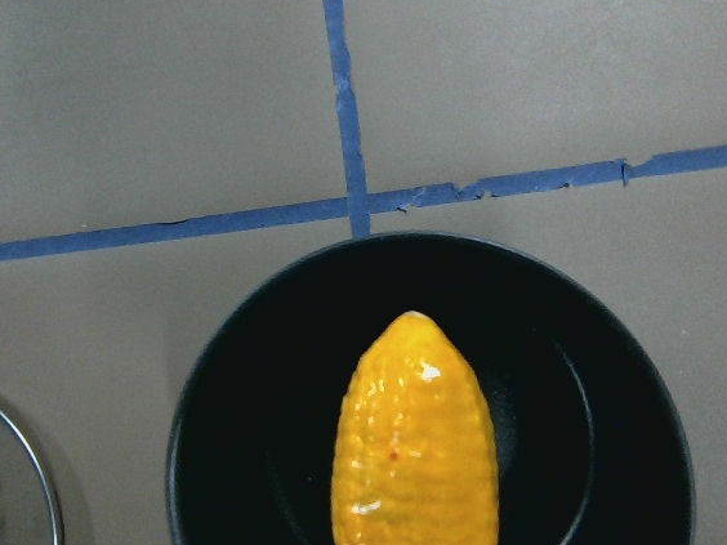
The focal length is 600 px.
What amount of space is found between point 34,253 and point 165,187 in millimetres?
82

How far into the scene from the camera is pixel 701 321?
0.272m

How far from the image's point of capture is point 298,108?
0.999ft

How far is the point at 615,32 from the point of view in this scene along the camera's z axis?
0.285m

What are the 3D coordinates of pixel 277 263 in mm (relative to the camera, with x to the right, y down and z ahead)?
(-43, -5, 301)

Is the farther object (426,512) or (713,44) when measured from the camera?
(713,44)

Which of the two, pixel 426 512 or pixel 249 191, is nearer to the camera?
pixel 426 512

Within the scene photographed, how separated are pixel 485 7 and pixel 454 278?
5.56 inches

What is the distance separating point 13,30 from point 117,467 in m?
0.247

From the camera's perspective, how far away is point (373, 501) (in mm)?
192

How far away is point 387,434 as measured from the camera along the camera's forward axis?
19.4cm

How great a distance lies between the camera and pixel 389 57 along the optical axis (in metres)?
0.299

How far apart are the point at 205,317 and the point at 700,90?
0.263 metres

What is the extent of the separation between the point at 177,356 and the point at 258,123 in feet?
0.417

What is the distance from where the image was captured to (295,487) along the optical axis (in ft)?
0.939

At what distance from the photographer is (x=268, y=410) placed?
284 mm

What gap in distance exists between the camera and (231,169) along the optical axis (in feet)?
1.009

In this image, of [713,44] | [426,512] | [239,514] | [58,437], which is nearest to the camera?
[426,512]

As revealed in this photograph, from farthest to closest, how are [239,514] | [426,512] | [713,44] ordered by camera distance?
[713,44]
[239,514]
[426,512]

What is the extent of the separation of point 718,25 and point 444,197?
15.0cm

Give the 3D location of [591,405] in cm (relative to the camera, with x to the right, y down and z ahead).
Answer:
(10.3, 6.0, 27.1)

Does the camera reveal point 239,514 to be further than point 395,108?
No

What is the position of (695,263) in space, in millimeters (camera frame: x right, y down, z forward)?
(152, -4, 274)
